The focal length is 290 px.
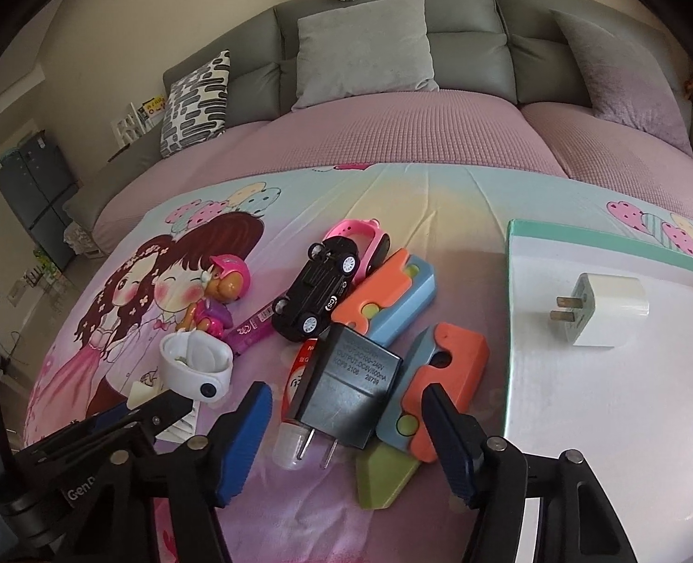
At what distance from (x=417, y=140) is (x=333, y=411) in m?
0.391

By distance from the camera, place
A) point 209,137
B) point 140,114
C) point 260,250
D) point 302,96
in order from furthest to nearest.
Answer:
point 140,114, point 209,137, point 302,96, point 260,250

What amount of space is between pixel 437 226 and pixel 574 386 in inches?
6.14

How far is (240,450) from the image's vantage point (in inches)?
2.91

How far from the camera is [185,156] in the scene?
0.816 meters

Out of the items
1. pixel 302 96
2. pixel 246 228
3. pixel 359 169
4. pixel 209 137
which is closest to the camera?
pixel 246 228

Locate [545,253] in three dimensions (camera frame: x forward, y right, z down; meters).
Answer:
(0.167, 0.141, -0.024)

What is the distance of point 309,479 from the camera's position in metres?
0.121

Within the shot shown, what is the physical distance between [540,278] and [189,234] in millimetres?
369

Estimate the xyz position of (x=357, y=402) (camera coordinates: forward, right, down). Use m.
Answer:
(0.120, 0.005, 0.054)

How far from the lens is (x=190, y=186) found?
1.836 feet

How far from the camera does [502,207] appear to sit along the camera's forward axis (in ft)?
0.720

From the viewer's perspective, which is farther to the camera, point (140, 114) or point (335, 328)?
point (140, 114)

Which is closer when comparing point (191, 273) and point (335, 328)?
point (335, 328)

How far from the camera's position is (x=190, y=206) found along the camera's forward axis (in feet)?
1.291

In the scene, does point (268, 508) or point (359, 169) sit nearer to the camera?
point (268, 508)

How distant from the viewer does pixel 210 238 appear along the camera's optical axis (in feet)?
0.981

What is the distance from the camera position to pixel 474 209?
225 millimetres

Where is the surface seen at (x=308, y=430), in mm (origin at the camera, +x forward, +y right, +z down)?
(128, -19, 74)

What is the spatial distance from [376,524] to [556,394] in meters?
0.114

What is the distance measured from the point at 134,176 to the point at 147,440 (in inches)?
56.54

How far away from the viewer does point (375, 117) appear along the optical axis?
481 millimetres

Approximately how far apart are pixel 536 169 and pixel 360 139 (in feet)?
0.872
